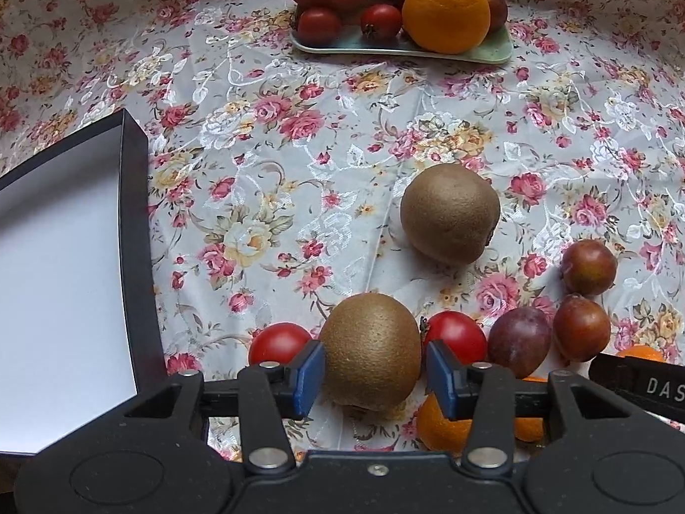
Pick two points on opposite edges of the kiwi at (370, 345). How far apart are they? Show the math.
True size ≈ 5.6 cm
Opposite edges: (364, 293), (378, 410)
Size in pixels = √((378 − 364)² + (410 − 293)²) = 118 px
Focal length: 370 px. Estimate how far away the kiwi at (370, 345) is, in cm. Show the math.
Depth = focal length × true size ÷ size in pixels = 370 × 5.6 ÷ 118 = 17.6 cm
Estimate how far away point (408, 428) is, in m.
0.19
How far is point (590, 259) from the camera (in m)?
0.19
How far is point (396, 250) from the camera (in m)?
0.21
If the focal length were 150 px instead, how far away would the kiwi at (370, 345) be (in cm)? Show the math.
Depth = focal length × true size ÷ size in pixels = 150 × 5.6 ÷ 118 = 7.1 cm
